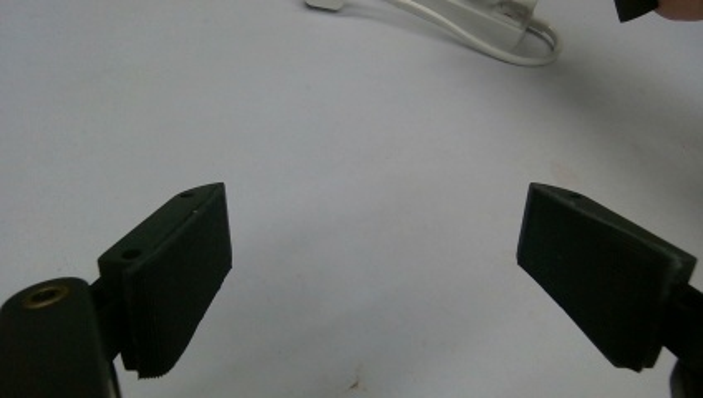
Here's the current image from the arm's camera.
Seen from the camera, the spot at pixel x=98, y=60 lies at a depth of 9.1 in.
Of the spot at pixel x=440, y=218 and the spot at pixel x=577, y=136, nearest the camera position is the spot at pixel x=440, y=218.
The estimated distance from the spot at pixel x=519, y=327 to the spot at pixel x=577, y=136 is 6.8 in.
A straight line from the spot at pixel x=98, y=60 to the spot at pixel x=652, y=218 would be 15.1 in long.
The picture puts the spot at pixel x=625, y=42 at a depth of 14.9 in.
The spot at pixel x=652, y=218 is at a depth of 9.6 in.
